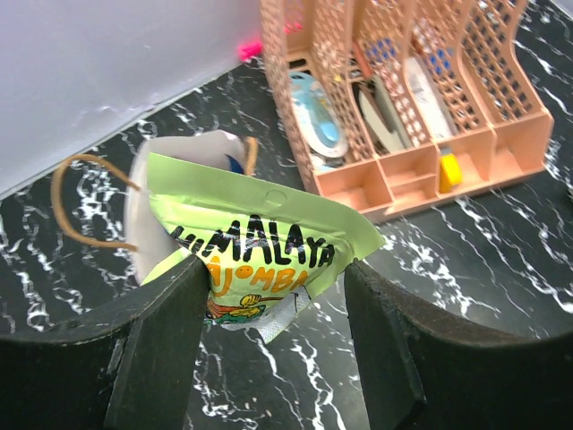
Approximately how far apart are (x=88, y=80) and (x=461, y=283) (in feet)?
1.934

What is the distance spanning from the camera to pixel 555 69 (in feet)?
1.907

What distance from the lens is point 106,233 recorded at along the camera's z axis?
0.510 m

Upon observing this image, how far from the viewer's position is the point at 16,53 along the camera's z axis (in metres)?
0.405

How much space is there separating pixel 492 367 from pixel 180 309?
8.2 cm

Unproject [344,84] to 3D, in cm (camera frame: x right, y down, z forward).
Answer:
(8.8, -18.2, 48.0)

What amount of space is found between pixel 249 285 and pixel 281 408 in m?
0.370

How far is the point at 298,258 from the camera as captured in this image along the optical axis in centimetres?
13.5

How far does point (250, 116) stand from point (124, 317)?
1.702 ft

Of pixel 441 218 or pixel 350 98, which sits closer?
pixel 350 98

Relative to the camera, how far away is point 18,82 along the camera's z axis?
0.432 metres

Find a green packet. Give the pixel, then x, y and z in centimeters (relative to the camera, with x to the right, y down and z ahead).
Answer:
[260,223], at (-0.7, 0.2, 13.2)

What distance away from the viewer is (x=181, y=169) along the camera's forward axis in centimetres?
11.8

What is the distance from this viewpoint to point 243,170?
354 millimetres

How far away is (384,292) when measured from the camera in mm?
100

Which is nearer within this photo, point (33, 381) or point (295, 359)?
point (33, 381)

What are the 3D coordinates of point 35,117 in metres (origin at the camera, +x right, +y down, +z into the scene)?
(-0.339, -0.138, 0.481)

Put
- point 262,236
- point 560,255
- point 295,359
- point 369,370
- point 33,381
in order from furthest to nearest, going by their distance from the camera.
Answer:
point 560,255, point 295,359, point 262,236, point 369,370, point 33,381
